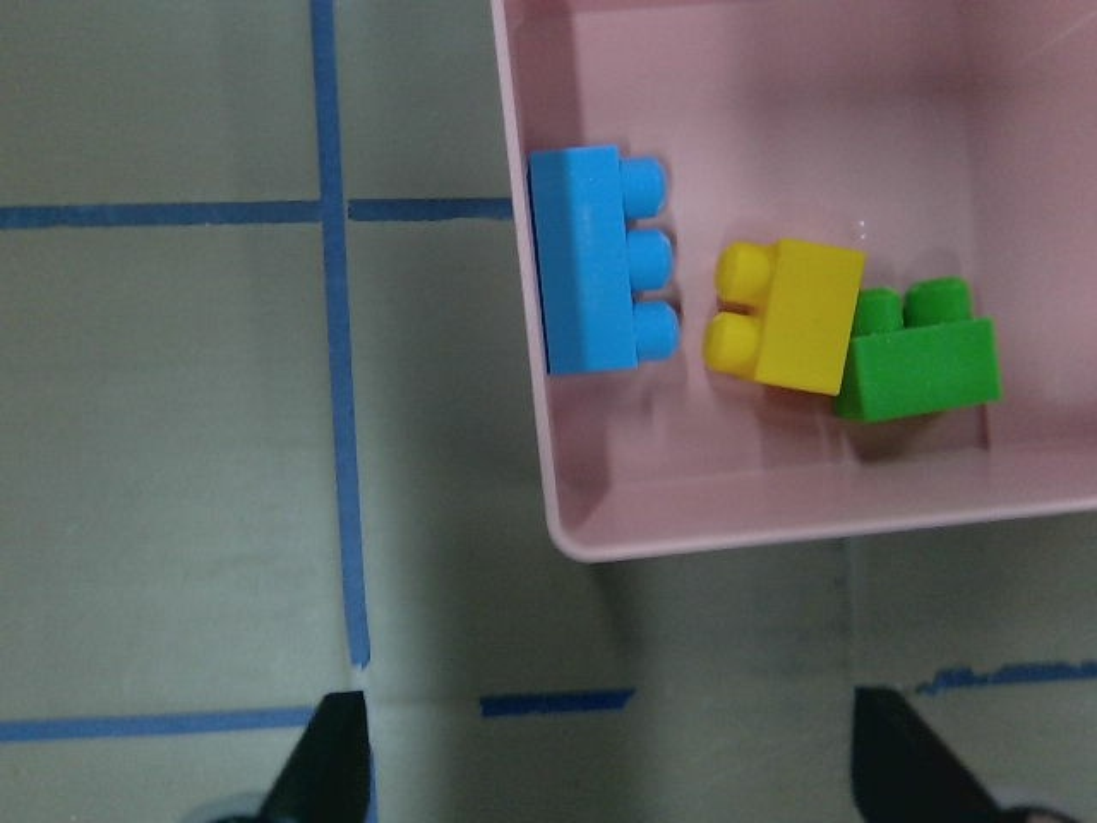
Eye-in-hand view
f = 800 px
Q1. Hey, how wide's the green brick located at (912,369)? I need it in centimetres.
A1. 6.6 cm

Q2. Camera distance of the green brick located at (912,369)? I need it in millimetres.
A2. 357 mm

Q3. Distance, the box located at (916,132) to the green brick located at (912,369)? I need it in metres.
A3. 0.107 m

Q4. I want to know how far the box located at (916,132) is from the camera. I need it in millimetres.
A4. 362 mm

